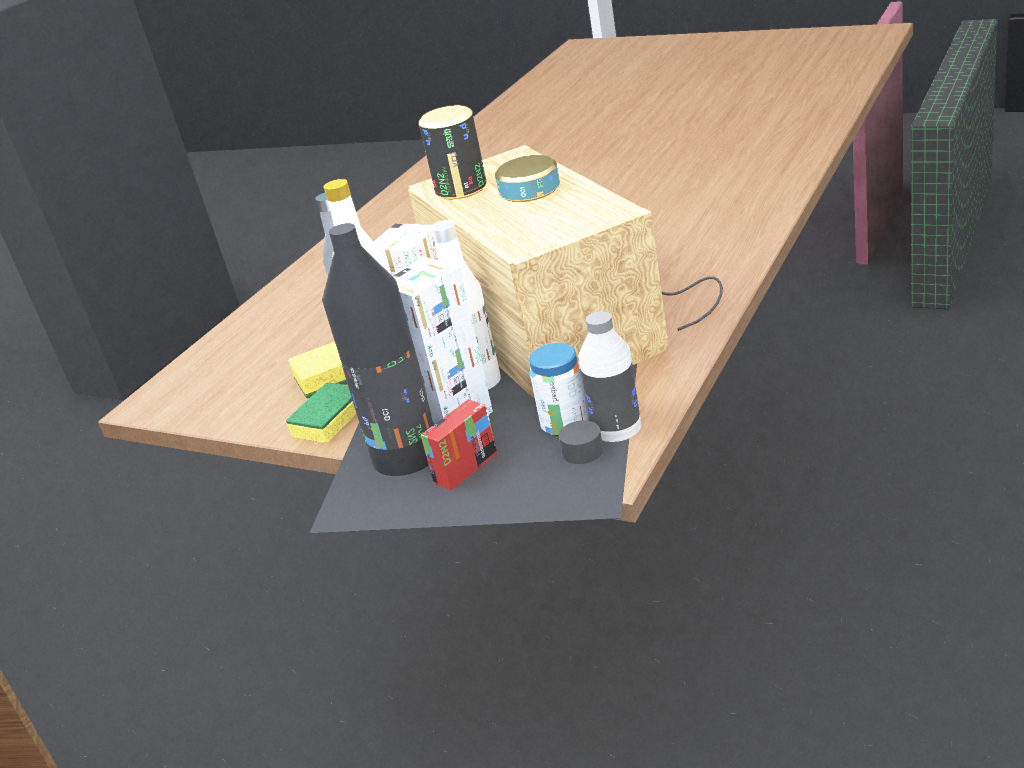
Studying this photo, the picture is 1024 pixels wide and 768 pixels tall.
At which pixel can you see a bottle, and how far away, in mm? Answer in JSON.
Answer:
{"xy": [609, 380], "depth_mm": 1328}

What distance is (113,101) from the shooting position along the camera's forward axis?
131.00 inches

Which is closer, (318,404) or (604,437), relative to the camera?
(604,437)

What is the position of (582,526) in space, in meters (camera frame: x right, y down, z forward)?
(0.158, 0.319, 2.569)

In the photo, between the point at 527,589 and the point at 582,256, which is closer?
the point at 582,256

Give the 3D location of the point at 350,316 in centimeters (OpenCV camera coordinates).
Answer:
(-18.0, -7.5, 128.0)

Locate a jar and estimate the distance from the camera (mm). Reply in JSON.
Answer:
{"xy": [557, 386], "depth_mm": 1359}

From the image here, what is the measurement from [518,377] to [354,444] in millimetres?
231

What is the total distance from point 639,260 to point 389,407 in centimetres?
37.0

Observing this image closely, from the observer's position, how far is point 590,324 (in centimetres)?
131.1

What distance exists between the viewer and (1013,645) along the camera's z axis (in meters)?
2.064

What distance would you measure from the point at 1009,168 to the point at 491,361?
280.7 centimetres

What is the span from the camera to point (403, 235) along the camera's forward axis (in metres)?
1.531

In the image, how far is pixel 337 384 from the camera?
1.557m

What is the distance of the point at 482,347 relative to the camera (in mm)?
1497

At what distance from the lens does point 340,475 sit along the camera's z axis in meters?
1.420

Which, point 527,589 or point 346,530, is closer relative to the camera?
point 346,530

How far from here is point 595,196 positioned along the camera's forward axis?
150.0 cm

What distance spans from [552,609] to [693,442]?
0.623 meters
